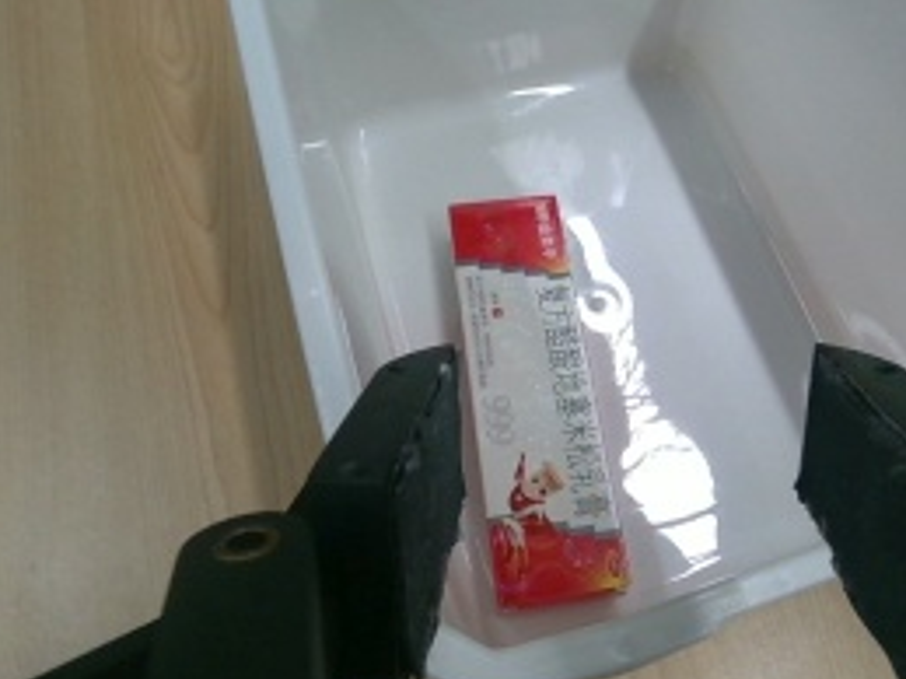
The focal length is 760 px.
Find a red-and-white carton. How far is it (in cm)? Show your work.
Pixel: (540, 414)
Edges: (498, 201), (565, 605)
Size in the image = sqrt((565 - 498)**2 + (605 - 201)**2) = 410 px
Physical size ~ 14.0 cm
Depth = focal length * physical size / size in the image = 760 * 14.0 / 410 = 26.0 cm
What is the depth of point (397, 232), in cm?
29.5
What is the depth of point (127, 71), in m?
0.32
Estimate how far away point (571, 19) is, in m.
0.30
